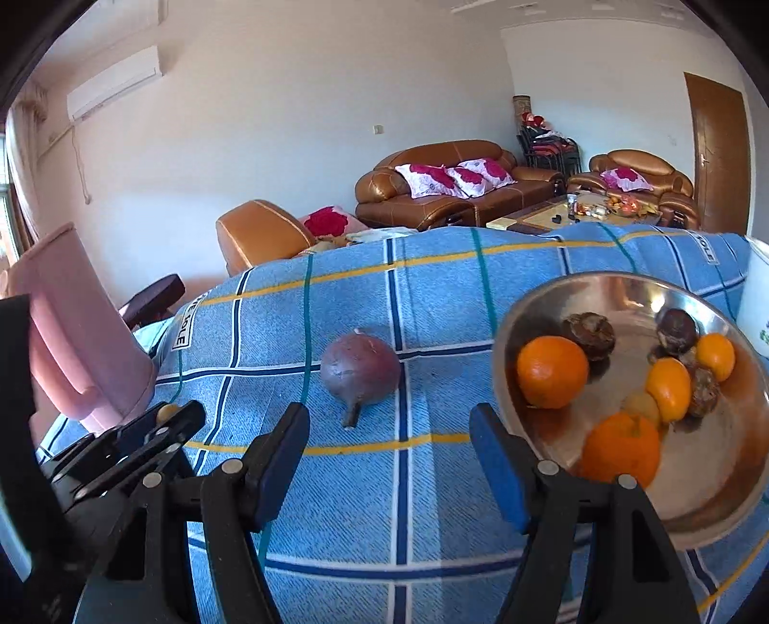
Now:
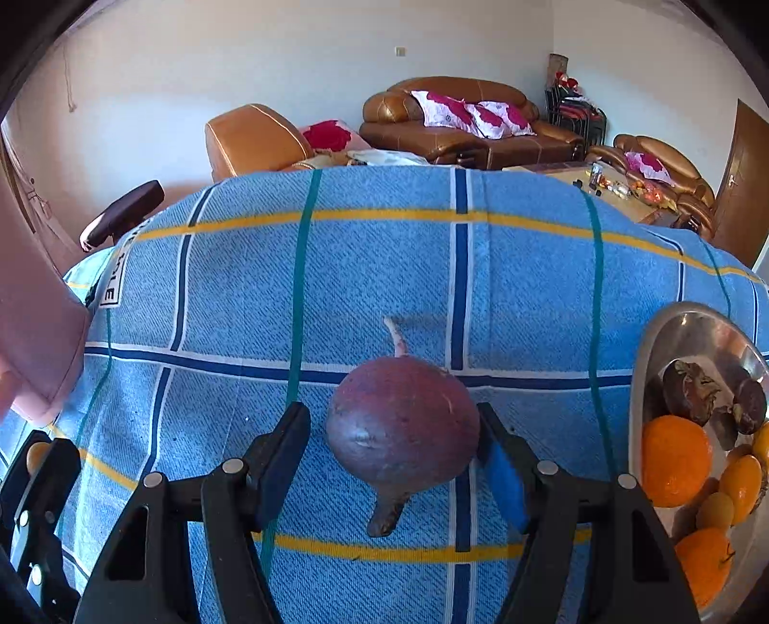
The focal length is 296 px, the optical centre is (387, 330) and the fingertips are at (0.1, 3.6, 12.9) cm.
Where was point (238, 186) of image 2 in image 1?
[265, 269]
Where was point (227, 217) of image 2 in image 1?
[261, 287]
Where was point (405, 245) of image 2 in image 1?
[361, 288]
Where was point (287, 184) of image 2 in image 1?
[294, 265]
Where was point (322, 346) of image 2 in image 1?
[323, 350]
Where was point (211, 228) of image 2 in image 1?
[252, 294]
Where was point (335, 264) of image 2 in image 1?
[325, 304]
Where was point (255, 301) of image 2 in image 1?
[283, 331]
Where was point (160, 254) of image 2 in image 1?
[219, 312]
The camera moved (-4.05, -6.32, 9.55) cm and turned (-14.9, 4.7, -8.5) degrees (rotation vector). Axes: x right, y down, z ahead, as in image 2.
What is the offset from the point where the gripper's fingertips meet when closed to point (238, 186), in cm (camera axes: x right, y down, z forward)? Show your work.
In image 1: (265, 269)
Lens distortion: too large to triangulate
Depth by eye ≈ 15.1 cm
Right of the camera ≈ -9.3 cm
Down from the camera ≈ -8.9 cm
From the fingertips = (right, down, depth) − fingertips = (-9.3, -8.9, 15.1) − (0.1, 3.6, 12.9) = (-9.4, -12.5, 2.2) cm
Between the fingers? no
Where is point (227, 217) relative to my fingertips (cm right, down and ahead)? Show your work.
In image 1: (261, 287)
Lens distortion: too large to triangulate
Depth by eye ≈ 14.4 cm
Right of the camera ≈ -9.3 cm
Down from the camera ≈ -6.6 cm
From the fingertips = (right, down, depth) − fingertips = (-9.3, -6.6, 14.4) − (0.1, 3.6, 12.9) = (-9.4, -10.2, 1.5) cm
Between the fingers? no
